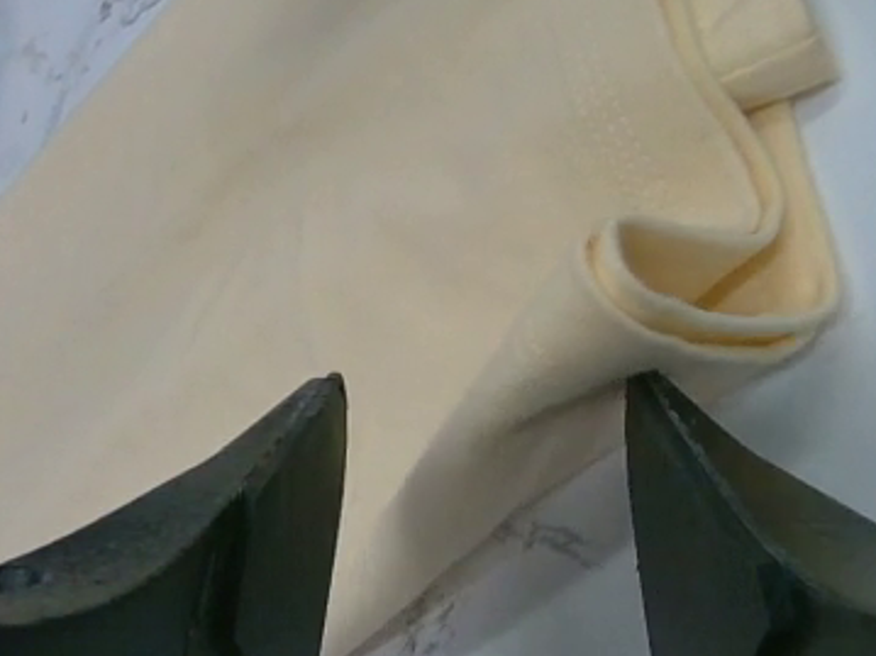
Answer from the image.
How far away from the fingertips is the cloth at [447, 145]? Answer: 0.074 m.
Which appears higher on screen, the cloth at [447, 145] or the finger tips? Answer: The cloth at [447, 145].
